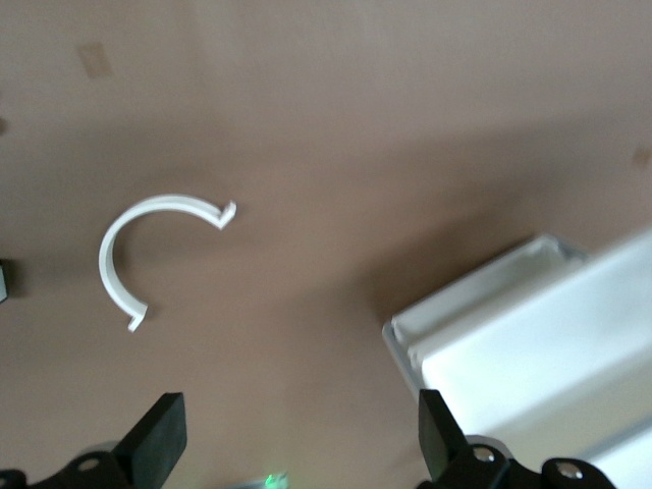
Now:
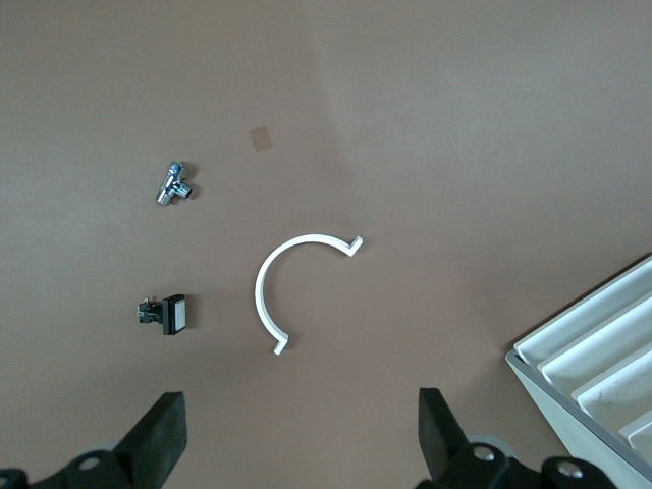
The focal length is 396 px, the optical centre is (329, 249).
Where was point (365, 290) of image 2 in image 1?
[238, 261]
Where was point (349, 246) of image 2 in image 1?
[220, 214]
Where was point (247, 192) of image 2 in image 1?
[79, 134]
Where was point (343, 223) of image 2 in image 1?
[212, 183]
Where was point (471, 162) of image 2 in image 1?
[372, 124]
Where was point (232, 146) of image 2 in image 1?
[51, 65]
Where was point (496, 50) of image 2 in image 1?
out of view
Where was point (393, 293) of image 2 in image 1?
[270, 266]
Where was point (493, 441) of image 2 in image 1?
[360, 399]
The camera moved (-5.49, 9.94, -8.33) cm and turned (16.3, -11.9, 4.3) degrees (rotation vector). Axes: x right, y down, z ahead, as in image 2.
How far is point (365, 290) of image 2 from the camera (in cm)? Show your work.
Same point in image 1: (238, 261)
Lens distortion: small
Without the rotation = (238, 261) rotated by (-16.3, 11.9, -4.3) degrees = (325, 380)
Disparity in y = 380 - 290 = 90 px
Pixels from centre = 380 - 249 = 131 px
Depth = (focal length * move down - pixels from centre * move ahead) / disparity = (396 * 9.94 - 131 * (-8.33)) / 90 = (3936.24 - (-1091.23)) / 90 = 5027.47 / 90 = 55.9 cm
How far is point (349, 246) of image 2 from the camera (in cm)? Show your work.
Same point in image 1: (220, 214)
Lens distortion: small
Without the rotation = (220, 214) rotated by (-16.3, 11.9, -4.3) degrees = (306, 332)
Disparity in y = 332 - 246 = 86 px
Pixels from centre = 332 - 249 = 83 px
Depth = (focal length * move down - pixels from centre * move ahead) / disparity = (396 * 9.94 - 83 * (-8.33)) / 86 = (3936.24 - (-691.39)) / 86 = 4627.63 / 86 = 53.8 cm
